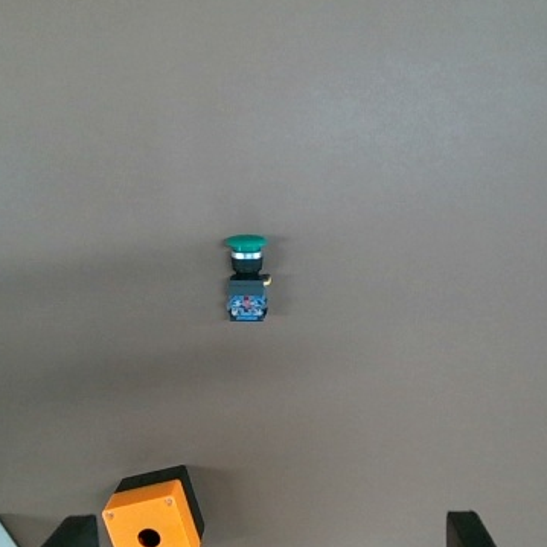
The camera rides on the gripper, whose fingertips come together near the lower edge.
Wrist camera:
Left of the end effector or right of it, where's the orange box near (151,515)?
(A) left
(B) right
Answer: A
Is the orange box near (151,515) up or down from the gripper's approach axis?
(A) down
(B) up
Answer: A
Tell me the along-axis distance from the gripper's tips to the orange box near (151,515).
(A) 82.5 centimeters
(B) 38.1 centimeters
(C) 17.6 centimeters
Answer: B
